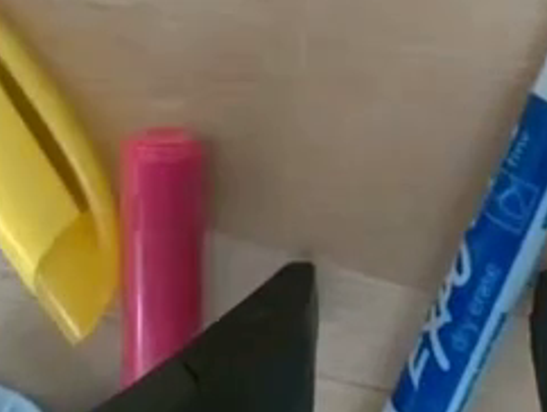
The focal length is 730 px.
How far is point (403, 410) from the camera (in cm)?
11.0
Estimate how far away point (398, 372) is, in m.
0.117
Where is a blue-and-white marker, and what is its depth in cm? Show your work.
Position in the image: (511, 259)
Endpoints: (473, 220), (541, 252)
Size in pixels = sqrt((541 - 473)^2 + (252 - 220)^2) = 75 px
Real size: about 1.0 cm
Distance = focal length * real size / size in pixels = 730 * 1.0 / 75 = 9.7 cm
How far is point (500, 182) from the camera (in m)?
0.102
